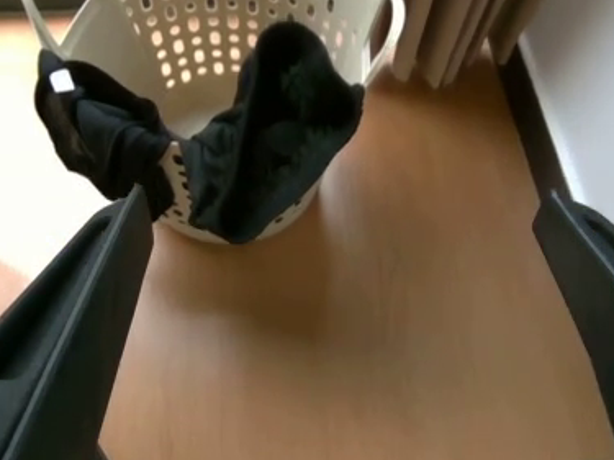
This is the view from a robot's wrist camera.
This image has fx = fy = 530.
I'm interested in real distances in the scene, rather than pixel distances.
What's the spatial distance between the point at <205, 56> and the point at <413, 393>? Reply in plain English.
The point at <413, 393> lies at a distance from the point at <205, 56> of about 62.8cm.
Would the point at <205, 56> be more than 200cm from the camera in this shot? Reply YES or NO.
NO
Say how far the point at <367, 144> is from the point at <231, 167>. Reply in plain English.
The real-world distance between the point at <367, 144> and the point at <231, 167> is approximately 50.4cm.
